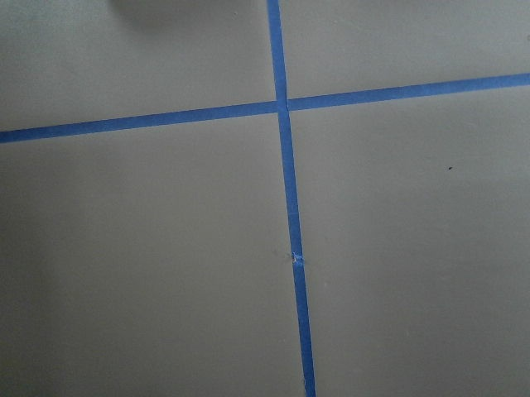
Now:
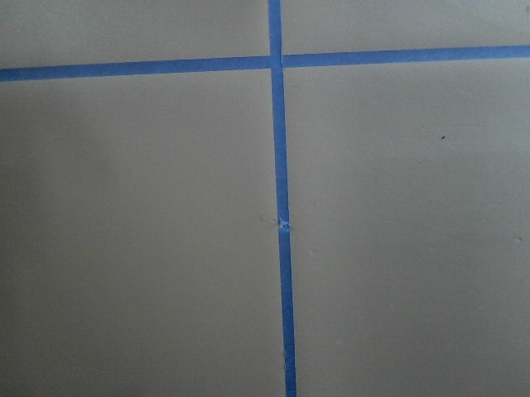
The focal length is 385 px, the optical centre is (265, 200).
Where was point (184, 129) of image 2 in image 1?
[199, 173]
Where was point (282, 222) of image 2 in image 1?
[296, 257]
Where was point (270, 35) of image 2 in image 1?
[275, 82]
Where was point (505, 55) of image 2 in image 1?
[508, 84]
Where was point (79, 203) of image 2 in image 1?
[107, 246]
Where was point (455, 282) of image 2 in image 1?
[470, 308]
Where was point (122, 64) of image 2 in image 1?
[140, 117]
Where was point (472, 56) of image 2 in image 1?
[475, 88]
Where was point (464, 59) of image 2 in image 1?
[467, 91]
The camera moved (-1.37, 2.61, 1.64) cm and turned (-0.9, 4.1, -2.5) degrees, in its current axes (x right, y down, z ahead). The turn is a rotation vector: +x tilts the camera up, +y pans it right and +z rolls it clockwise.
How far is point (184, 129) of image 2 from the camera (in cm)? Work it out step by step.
In image 1: (199, 173)
Lens distortion: small
Without the rotation = (199, 173) rotated by (0.9, -4.1, 2.5) degrees = (172, 163)
Parallax in y = 163 − 129 = 34 px
Pixels from centre = 163 − 200 = -37 px
Depth = (focal length × move down − pixels from centre × move ahead) ÷ parallax = (385 × 2.61 − (-37) × 1.64) ÷ 34 = (1004.85 − (-60.68)) ÷ 34 = 1065.53 ÷ 34 = 31.3 cm
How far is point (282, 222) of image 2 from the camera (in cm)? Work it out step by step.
In image 1: (296, 257)
Lens distortion: small
Without the rotation = (296, 257) rotated by (0.9, -4.1, 2.5) degrees = (266, 251)
Parallax in y = 251 − 222 = 29 px
Pixels from centre = 251 − 200 = 51 px
Depth = (focal length × move down − pixels from centre × move ahead) ÷ parallax = (385 × 2.61 − 51 × 1.64) ÷ 29 = (1004.85 − 83.64) ÷ 29 = 921.21 ÷ 29 = 31.8 cm
